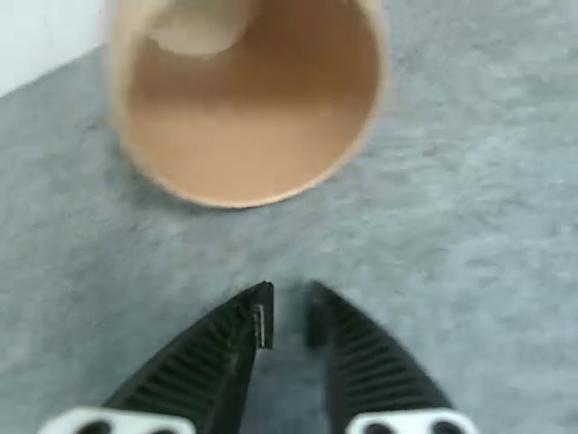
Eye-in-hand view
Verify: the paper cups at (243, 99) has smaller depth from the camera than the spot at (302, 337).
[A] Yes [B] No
[B] No
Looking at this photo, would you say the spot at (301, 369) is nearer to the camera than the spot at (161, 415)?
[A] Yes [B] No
[B] No
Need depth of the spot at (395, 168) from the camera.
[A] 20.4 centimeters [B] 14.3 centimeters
[B] 14.3 centimeters
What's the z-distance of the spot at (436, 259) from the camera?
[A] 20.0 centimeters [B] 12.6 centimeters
[B] 12.6 centimeters
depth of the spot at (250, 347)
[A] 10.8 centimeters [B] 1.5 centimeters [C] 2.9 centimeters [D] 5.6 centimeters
[A] 10.8 centimeters
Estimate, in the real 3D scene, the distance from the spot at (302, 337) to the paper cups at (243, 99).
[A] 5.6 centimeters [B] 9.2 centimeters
[B] 9.2 centimeters
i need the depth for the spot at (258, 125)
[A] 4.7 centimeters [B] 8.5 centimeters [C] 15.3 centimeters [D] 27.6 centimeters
[C] 15.3 centimeters
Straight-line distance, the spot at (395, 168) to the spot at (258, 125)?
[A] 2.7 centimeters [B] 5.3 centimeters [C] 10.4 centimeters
[B] 5.3 centimeters
